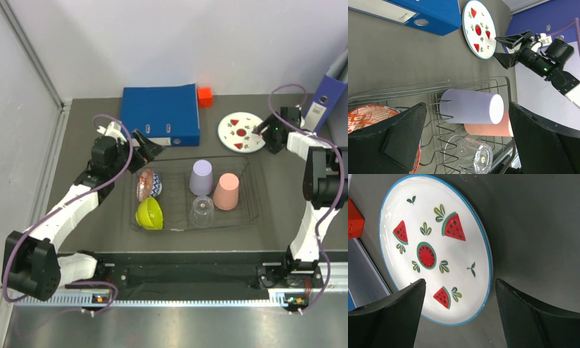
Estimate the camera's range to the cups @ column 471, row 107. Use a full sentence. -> The estimated depth of the cups @ column 471, row 107 from the camera is 11.1 inches.
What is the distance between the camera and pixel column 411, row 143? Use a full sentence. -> Pixel column 411, row 143 appears at a camera distance of 4.4 inches.
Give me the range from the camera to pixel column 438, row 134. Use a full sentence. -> Relative to the camera, pixel column 438, row 134 sits at a depth of 14.0 inches.
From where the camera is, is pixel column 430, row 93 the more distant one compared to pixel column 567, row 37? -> Nope
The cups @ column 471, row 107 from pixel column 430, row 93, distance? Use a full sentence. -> The straight-line distance between the cups @ column 471, row 107 and pixel column 430, row 93 is 4.6 inches.
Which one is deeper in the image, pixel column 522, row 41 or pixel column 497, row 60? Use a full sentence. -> For pixel column 497, row 60 versus pixel column 522, row 41, the deeper object is pixel column 497, row 60.
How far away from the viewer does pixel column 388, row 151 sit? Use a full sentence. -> In camera coordinates, pixel column 388, row 151 has a depth of 3.1 inches.
